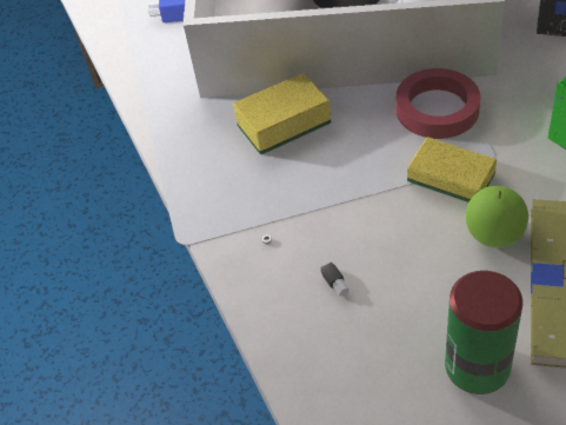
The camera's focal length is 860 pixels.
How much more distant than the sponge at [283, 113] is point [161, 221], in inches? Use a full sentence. The extra depth of point [161, 221] over the sponge at [283, 113] is 40.4 in.
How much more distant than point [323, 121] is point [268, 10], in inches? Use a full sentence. The extra depth of point [268, 10] over point [323, 121] is 7.0 in.
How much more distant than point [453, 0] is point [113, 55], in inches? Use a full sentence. The extra depth of point [113, 55] over point [453, 0] is 7.4 in.
